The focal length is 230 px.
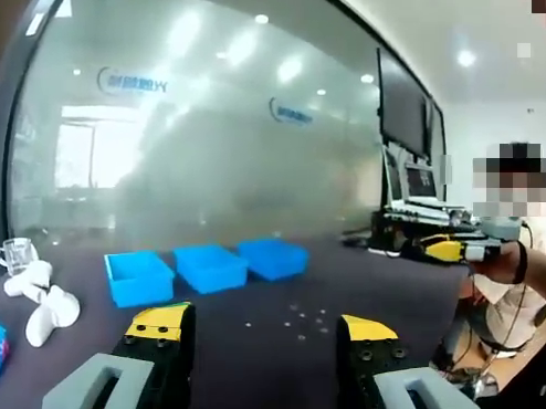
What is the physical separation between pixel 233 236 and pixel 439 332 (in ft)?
2.335

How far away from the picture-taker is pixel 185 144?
0.695 meters

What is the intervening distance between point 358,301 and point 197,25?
0.977 metres

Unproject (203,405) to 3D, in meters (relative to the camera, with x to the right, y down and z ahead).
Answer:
(-0.066, 0.194, 0.157)

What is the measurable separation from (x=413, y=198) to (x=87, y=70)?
1707 millimetres

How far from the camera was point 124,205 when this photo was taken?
23.42 inches

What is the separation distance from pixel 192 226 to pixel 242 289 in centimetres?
36.3

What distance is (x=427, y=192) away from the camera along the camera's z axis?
4.505 feet

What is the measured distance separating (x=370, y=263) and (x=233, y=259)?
400 mm

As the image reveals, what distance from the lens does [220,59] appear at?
724 millimetres

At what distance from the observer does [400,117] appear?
81.7 centimetres

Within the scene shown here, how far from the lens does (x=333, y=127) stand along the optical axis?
1125mm

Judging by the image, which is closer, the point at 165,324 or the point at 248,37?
the point at 165,324

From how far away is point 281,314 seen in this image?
36.0cm

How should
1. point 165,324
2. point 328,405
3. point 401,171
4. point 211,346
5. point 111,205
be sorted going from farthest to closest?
1. point 401,171
2. point 111,205
3. point 211,346
4. point 328,405
5. point 165,324

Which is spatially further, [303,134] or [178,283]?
[303,134]

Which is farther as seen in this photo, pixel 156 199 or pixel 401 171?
pixel 401 171

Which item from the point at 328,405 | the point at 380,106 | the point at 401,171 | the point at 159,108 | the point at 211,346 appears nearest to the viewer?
the point at 328,405

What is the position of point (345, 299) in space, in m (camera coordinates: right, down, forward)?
(0.142, 0.183, 0.417)

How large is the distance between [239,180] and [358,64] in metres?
1.153

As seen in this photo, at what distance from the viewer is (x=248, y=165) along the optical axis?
847mm

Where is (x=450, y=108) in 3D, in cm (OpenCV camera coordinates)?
(269.2, -145.4, 257.9)

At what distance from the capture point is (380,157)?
4.801 feet
